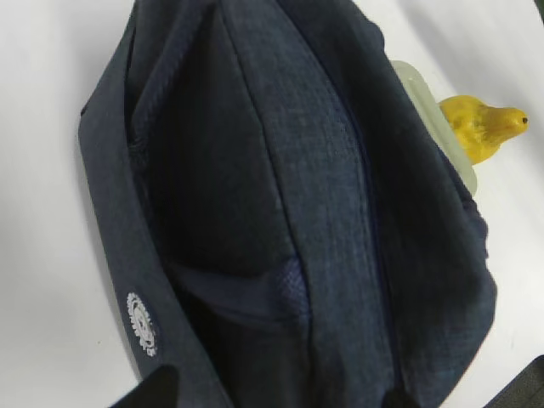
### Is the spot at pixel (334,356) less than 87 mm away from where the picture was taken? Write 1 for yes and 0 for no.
0

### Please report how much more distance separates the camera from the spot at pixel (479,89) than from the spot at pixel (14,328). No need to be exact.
~223 mm

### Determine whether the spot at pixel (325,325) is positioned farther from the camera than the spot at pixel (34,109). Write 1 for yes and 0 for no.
0

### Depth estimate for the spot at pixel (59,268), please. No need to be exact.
~266 mm

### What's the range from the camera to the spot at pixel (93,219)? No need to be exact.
~283 mm

